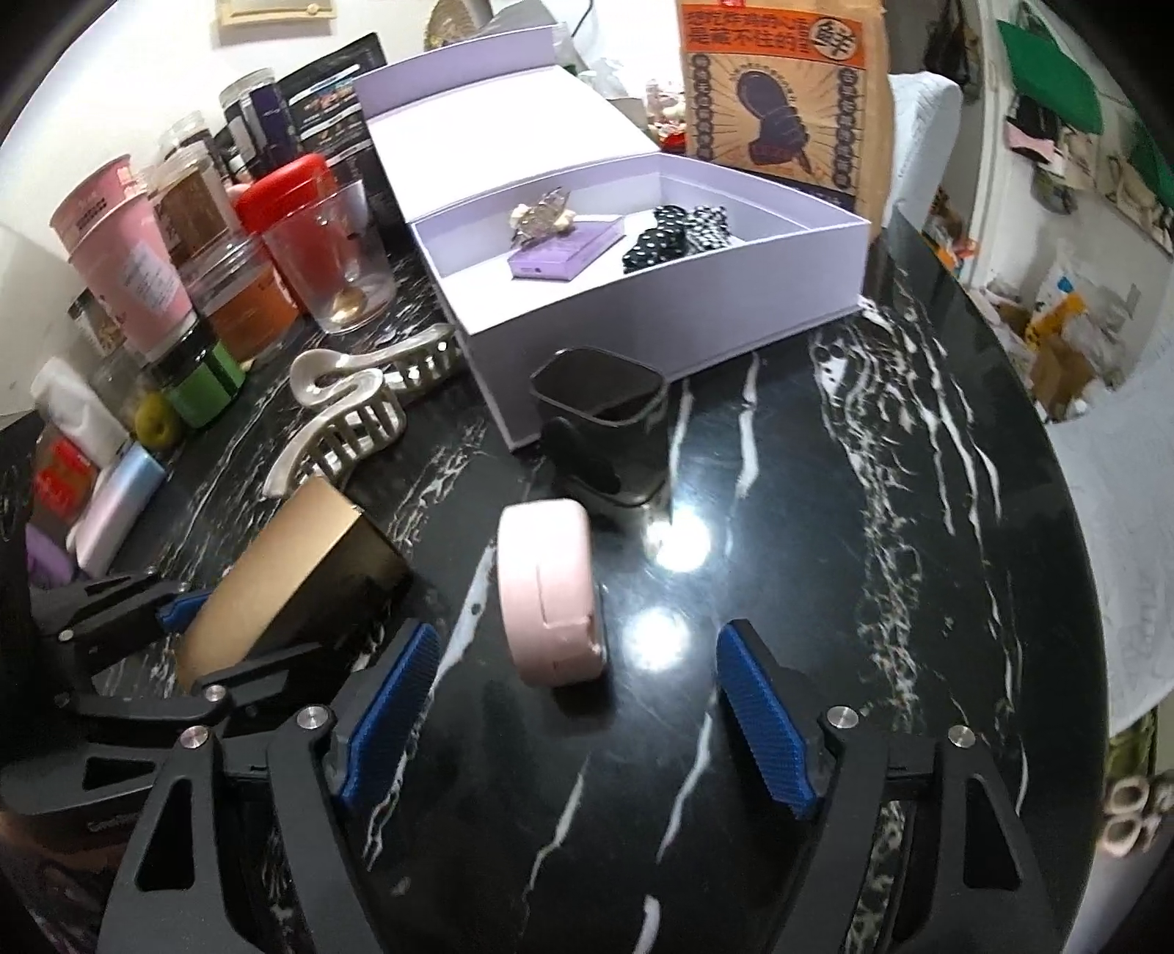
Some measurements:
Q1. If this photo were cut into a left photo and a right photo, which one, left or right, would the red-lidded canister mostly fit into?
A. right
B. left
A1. B

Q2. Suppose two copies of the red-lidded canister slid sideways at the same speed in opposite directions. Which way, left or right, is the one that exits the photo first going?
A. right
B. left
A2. B

